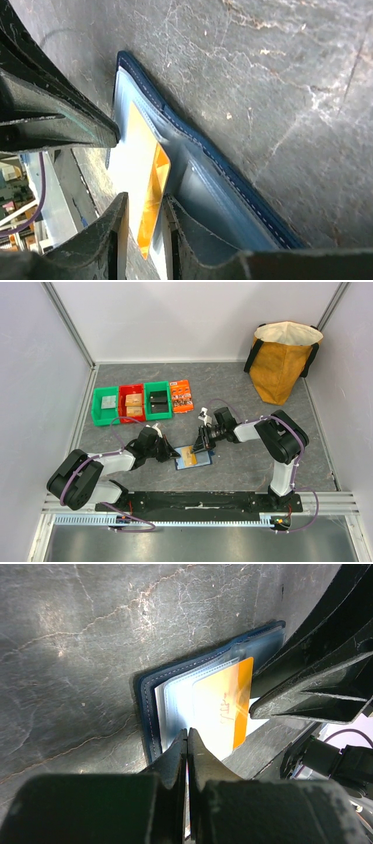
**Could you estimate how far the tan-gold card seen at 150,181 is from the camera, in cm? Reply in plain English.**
16cm.

